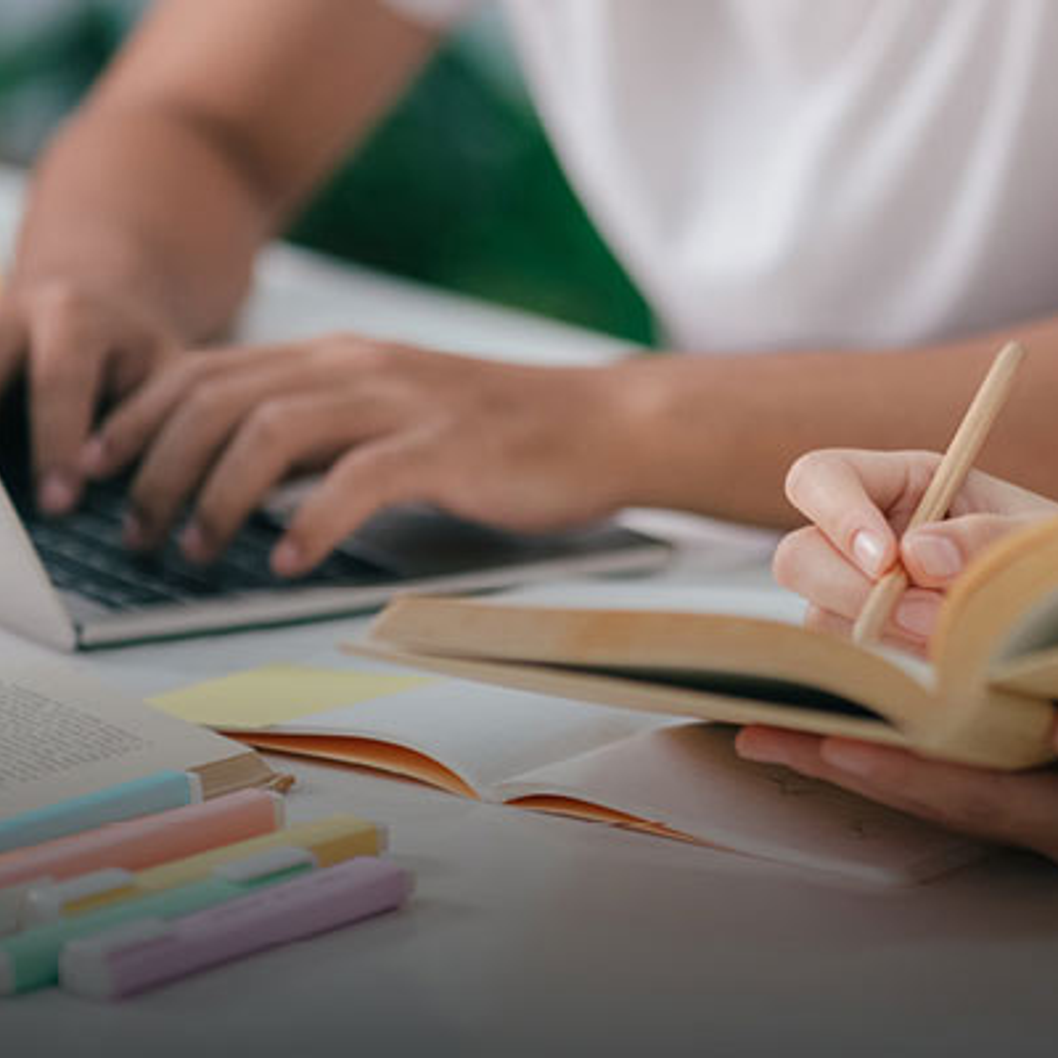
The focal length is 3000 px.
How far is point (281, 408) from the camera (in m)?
1.403
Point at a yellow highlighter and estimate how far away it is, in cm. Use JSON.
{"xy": [202, 866], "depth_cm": 94.7}
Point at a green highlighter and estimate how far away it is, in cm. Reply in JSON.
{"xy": [173, 903], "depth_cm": 92.0}
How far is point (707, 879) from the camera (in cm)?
98.3
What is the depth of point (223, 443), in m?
1.427
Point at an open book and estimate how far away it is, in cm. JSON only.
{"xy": [564, 760], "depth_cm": 107.3}
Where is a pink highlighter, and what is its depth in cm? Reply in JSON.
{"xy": [62, 860], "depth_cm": 94.3}
